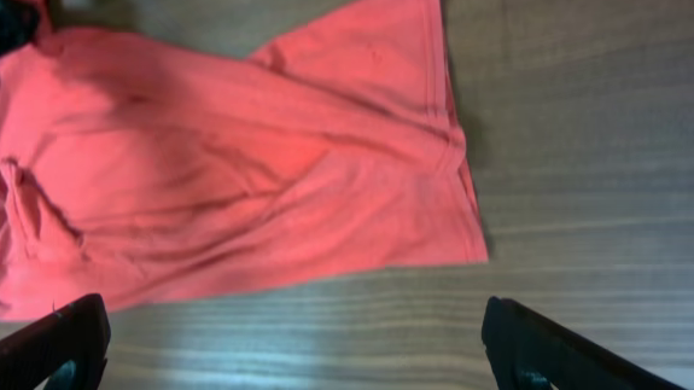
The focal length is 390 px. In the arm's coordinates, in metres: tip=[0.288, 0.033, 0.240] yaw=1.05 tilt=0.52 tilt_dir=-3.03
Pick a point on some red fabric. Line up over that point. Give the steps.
Red fabric: pixel (175, 174)
Going straight down, the gripper lands at: (401, 208)
Error right in the picture ≈ -0.234 m
Error up in the picture ≈ 0.027 m
Picture right, in the arm's axes = (cos(yaw), sin(yaw)) = (cos(1.05), sin(1.05)) = (0.498, 0.867)
Picture up, in the arm's axes = (-sin(yaw), cos(yaw)) = (-0.867, 0.498)
Move = error right × picture right + error up × picture up = -0.234 × (0.498, 0.867) + 0.027 × (-0.867, 0.498) = (-0.140, -0.189) m
New position = tip + move = (0.288, 0.033) + (-0.140, -0.189) = (0.148, -0.156) m
Length of the move = √((-0.140)² + (-0.189)²) = 0.235 m
Lined up before moving (within 0.02 m)? 0.235 ≥ 0.02, so no
